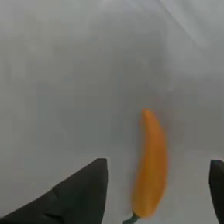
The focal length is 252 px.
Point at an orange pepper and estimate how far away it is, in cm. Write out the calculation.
Location: (149, 166)
Opposite edges: (138, 167), (166, 172)
Apparent size = √((166 − 138)² + (172 − 167)²) = 28 px
Physical size ≈ 1.5 cm
Depth = focal length × physical size ÷ apparent size = 252 × 1.5 ÷ 28 = 13.5 cm
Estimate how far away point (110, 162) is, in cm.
13.0
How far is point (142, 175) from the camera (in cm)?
13.0
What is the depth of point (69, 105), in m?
0.120
